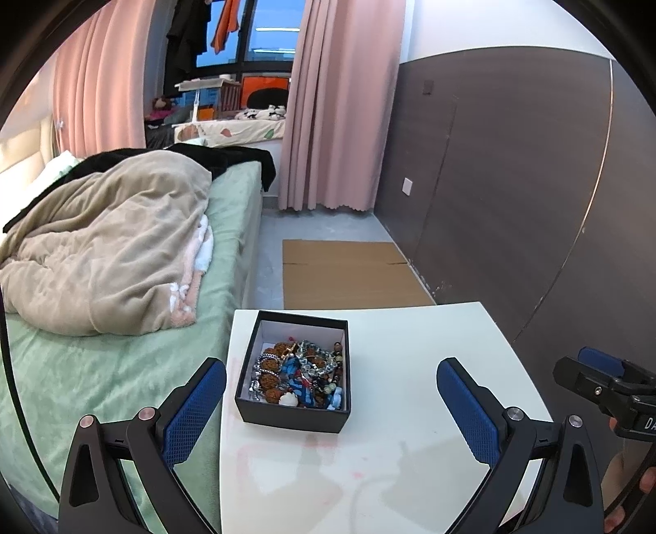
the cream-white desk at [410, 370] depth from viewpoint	31.1 centimeters
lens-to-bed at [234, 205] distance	68.3 centimeters
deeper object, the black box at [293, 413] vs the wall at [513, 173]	The wall
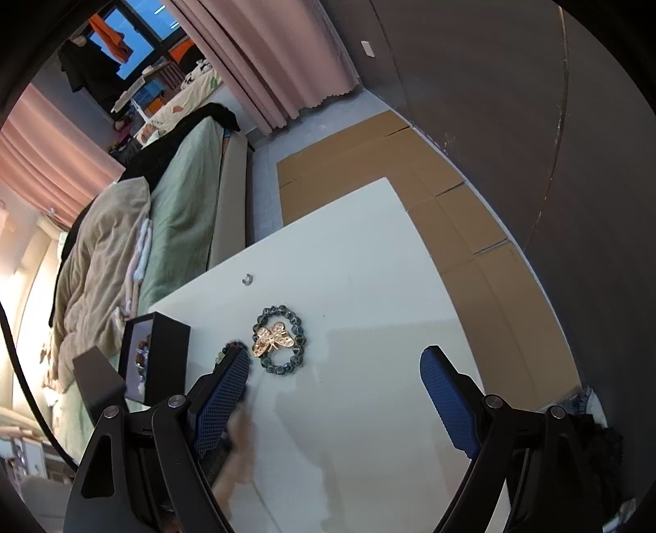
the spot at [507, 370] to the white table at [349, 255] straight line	51.5 centimeters
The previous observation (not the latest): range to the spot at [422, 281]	123.0 centimeters
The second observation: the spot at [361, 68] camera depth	104.5 centimeters
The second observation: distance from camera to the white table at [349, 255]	23.7 centimeters
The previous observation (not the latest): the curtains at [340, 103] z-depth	123.8 centimeters
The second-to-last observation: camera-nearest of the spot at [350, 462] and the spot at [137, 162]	The spot at [350, 462]
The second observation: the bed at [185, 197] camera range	61.8 centimeters
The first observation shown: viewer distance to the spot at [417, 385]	29.2 centimeters
